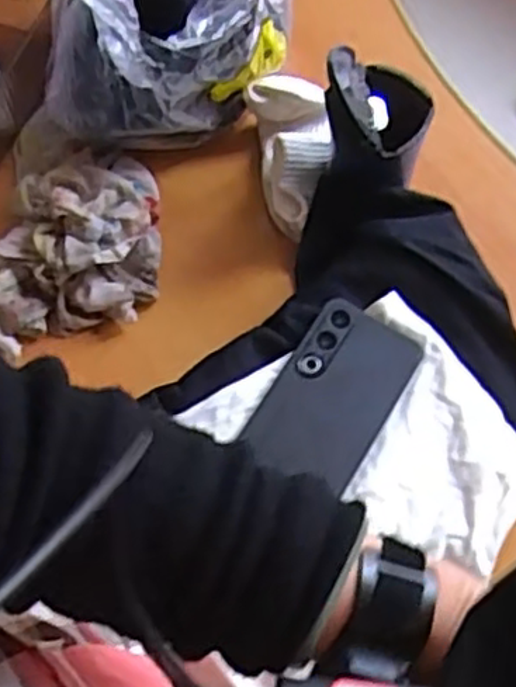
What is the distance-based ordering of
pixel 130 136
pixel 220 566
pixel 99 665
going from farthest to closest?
pixel 130 136
pixel 99 665
pixel 220 566

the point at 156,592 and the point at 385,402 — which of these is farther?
the point at 385,402

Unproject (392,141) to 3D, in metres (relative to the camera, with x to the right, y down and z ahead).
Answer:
(0.103, -0.155, 0.647)

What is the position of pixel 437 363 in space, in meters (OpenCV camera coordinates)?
(0.127, 0.014, 0.601)

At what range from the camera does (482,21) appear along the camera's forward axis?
5.981 ft

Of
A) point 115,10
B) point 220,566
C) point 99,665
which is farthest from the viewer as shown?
point 115,10

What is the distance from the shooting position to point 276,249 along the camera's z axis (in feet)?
2.307

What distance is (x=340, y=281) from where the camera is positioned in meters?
0.647

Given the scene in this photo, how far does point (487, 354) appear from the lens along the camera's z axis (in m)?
0.627

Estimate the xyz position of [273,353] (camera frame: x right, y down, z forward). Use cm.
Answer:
(1.1, 0.7, 61.5)

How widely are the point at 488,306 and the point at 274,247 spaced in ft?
0.603

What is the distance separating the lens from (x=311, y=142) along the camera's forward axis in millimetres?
697

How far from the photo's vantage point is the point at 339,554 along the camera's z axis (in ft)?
1.180

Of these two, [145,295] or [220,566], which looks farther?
[145,295]

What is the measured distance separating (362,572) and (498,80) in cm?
178.1

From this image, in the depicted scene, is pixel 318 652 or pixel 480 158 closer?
pixel 318 652

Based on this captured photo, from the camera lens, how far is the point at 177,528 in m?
0.347

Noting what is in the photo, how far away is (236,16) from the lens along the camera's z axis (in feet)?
1.890

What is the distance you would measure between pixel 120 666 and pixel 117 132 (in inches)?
15.14

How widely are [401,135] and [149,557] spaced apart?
0.410 m

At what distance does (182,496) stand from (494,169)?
445mm

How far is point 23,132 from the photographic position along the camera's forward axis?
28.36 inches

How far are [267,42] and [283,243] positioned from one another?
15.8 cm
